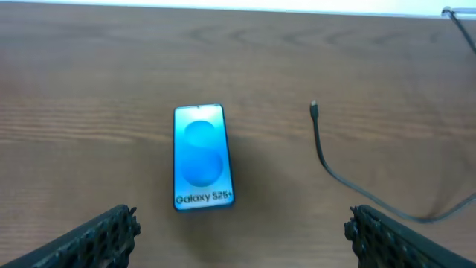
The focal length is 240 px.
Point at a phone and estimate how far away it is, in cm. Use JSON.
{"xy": [204, 190], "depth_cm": 29.9}
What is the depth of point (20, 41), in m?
0.438
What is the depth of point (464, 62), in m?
0.496
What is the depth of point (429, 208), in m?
0.317
